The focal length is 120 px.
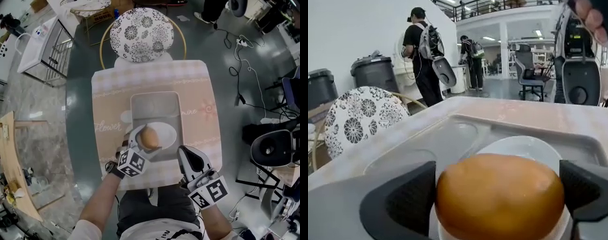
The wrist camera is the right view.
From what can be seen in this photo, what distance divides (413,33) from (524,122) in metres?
1.659

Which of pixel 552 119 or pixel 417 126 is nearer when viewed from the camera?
pixel 552 119

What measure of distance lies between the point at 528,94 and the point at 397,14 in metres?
3.213

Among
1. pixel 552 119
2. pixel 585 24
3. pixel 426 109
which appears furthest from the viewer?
pixel 426 109

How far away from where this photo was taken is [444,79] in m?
1.645

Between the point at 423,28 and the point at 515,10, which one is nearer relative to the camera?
the point at 423,28

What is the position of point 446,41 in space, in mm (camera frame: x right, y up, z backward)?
(-438, 2146, -3115)

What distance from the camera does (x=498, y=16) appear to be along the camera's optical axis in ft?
11.497

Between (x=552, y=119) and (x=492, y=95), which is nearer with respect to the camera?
(x=552, y=119)

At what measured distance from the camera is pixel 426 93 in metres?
1.703

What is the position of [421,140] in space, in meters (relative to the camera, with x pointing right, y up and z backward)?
(-0.079, -0.043, -0.278)

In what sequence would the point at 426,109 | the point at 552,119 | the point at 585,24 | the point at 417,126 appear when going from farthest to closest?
1. the point at 426,109
2. the point at 417,126
3. the point at 552,119
4. the point at 585,24

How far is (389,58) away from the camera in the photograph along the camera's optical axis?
1558mm

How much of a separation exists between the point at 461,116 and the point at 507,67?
4.788 metres

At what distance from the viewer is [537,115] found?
0.261 metres

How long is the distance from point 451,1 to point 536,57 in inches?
203.22

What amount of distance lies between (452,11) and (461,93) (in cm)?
463.4

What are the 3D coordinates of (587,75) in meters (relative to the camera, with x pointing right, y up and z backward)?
(0.923, 0.317, -0.521)

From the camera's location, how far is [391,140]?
0.950 ft

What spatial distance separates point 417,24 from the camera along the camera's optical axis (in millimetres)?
1327

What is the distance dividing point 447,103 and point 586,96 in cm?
101.6

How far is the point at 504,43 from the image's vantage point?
12.649 feet

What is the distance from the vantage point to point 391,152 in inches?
9.91
